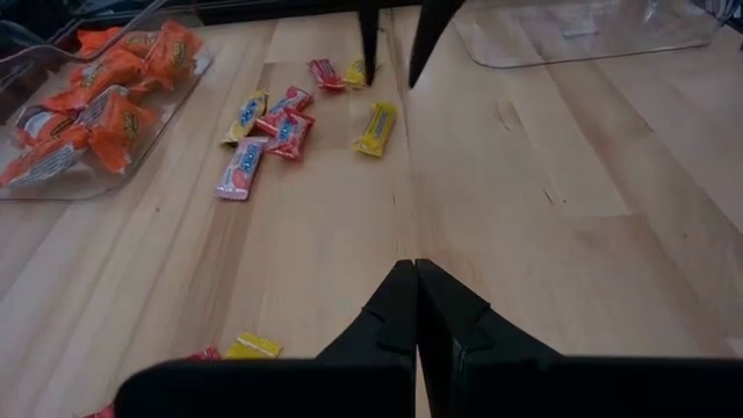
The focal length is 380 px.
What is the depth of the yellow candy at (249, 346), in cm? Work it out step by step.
Physical span ~ 2.6 cm
Opposite edges: (231, 346), (281, 346)
Span in pixels = 281 - 231 = 50 px
Distance = focal length * physical span / span in pixels = 380 * 2.6 / 50 = 19.8 cm
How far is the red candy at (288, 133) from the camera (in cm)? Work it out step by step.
Physical span ~ 2.2 cm
Opposite edges: (277, 130), (305, 139)
Span in pixels = sqrt((305 - 277)**2 + (139 - 130)**2) = 29 px
Distance = focal length * physical span / span in pixels = 380 * 2.2 / 29 = 28.8 cm
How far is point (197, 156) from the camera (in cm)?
30.1
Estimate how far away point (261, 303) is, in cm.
21.0
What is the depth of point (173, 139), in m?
0.32
